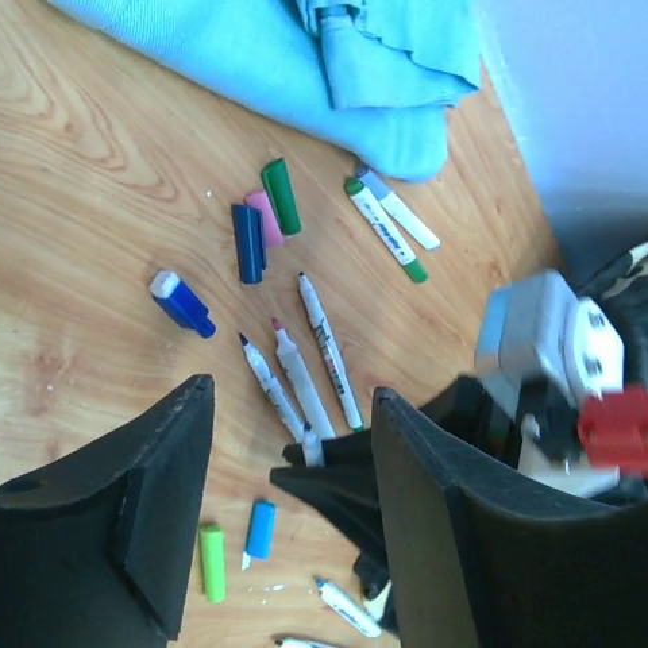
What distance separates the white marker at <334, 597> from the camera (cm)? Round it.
37

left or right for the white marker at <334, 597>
right

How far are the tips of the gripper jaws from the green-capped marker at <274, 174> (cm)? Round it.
17

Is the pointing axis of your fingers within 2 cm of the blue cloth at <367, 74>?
no

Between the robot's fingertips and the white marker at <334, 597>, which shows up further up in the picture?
the robot's fingertips

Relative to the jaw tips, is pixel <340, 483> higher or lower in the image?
lower

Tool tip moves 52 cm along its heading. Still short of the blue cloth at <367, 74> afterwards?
no

